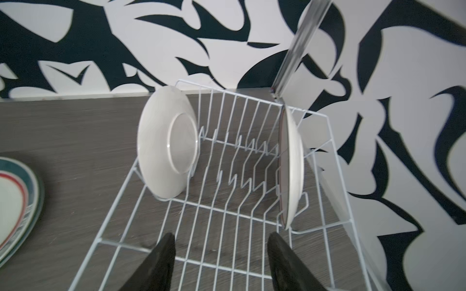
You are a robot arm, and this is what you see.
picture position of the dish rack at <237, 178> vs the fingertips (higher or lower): higher
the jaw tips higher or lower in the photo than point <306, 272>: higher
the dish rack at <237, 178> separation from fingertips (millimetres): 270
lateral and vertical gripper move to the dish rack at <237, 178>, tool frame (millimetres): right 35, down 133
